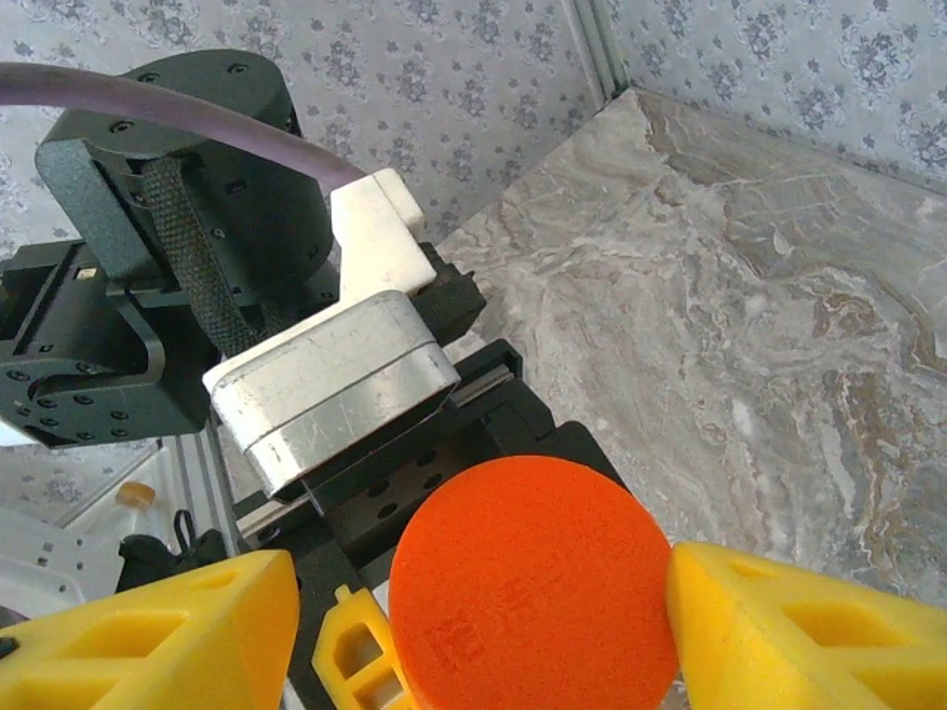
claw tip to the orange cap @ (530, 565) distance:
0.9 cm
